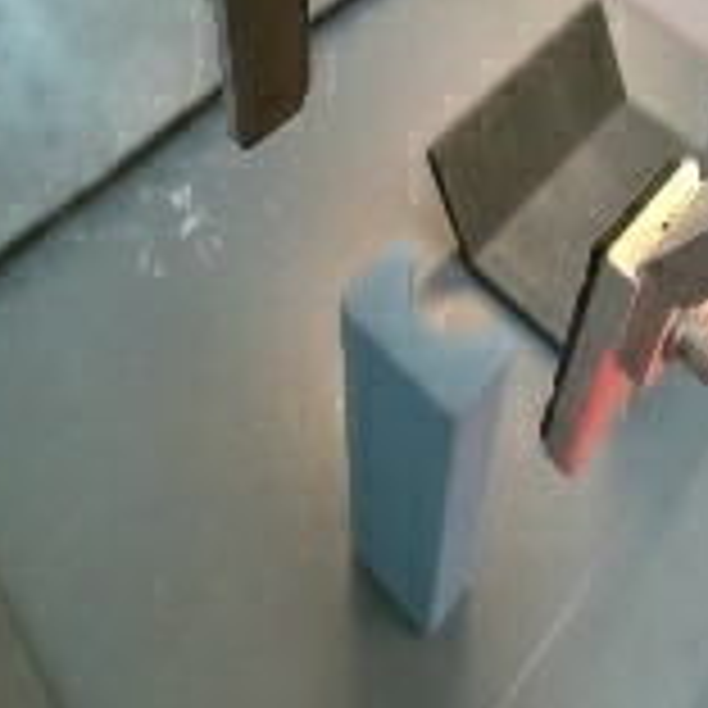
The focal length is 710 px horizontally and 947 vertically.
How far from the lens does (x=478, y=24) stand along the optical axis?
0.400m

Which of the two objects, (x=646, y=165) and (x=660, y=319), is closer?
(x=660, y=319)

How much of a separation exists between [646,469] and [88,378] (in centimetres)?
22.3

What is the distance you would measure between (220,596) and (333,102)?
208 mm

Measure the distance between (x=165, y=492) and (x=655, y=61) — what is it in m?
0.303

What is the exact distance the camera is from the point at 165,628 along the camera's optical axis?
242 mm

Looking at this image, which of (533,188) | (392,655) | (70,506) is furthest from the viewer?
(533,188)

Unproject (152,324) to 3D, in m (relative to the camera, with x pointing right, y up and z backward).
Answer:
(-0.086, 0.009, -0.306)

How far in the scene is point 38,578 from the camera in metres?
0.252

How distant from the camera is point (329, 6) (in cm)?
39.7

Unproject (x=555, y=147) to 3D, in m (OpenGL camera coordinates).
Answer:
(0.094, 0.072, -0.333)

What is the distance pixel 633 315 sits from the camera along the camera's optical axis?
0.349 feet

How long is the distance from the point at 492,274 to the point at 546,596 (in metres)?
0.108

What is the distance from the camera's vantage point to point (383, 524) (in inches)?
8.70

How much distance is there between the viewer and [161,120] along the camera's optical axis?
0.350m

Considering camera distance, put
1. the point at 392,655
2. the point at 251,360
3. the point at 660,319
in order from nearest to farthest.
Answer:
the point at 660,319
the point at 392,655
the point at 251,360

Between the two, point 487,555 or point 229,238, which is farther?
point 229,238

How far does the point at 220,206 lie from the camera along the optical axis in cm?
33.8

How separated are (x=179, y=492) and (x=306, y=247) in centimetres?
10.5

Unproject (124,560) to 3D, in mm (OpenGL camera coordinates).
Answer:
(-83, -56, -255)

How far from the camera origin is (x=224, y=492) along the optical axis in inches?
10.51

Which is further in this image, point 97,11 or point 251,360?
point 97,11

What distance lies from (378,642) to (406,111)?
0.212m
